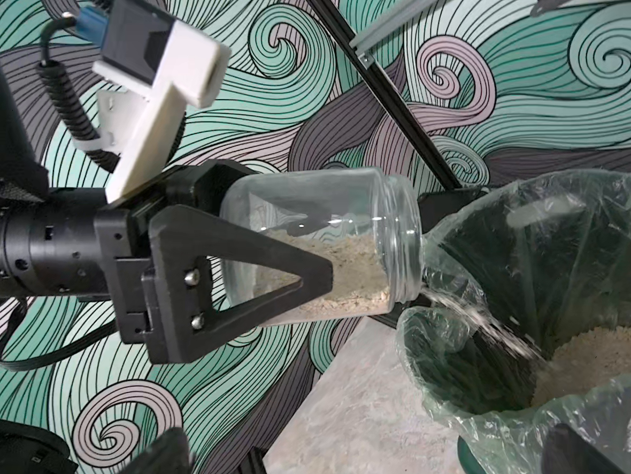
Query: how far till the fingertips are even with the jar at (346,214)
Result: 4.5 in more.
